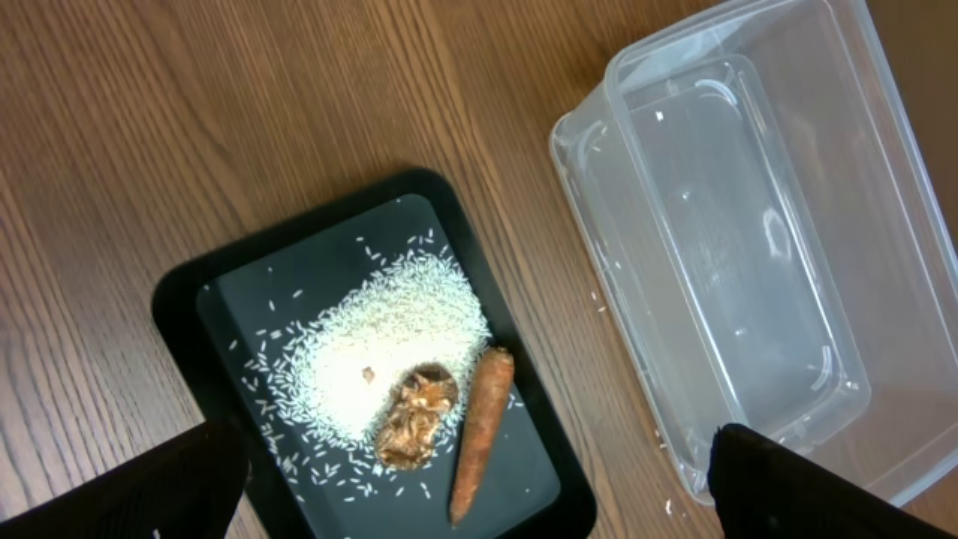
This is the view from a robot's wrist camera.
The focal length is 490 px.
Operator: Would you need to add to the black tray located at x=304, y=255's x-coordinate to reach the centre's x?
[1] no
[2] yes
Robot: 2
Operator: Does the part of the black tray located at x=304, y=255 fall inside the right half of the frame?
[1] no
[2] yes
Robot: 1
